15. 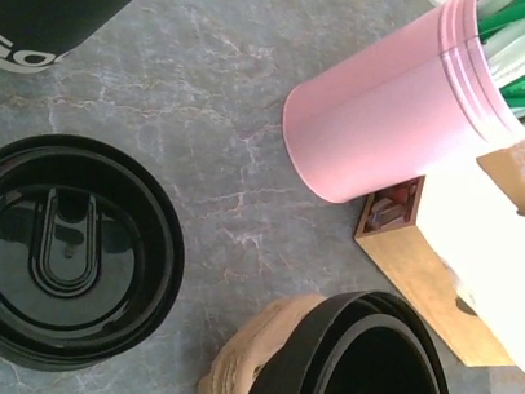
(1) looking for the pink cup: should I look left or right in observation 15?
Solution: right
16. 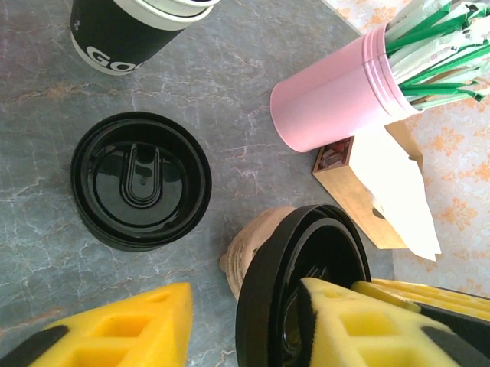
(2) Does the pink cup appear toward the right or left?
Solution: right
